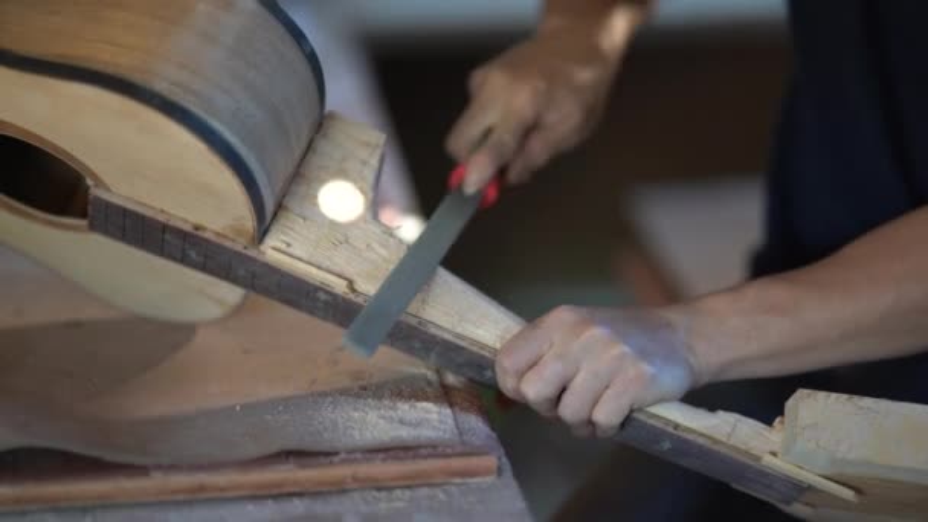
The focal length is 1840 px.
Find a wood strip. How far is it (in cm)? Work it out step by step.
Location: (426, 342)
Endpoints: (90, 202), (799, 495)
Apparent size = sqrt((799 - 90)**2 + (495 - 202)**2) = 767 px
True size ~ 44.0 cm
Distance = focal length * true size / apparent size = 1840 * 44.0 / 767 = 105.6 cm
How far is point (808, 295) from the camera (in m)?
1.09
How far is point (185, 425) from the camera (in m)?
1.05
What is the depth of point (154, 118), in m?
1.00
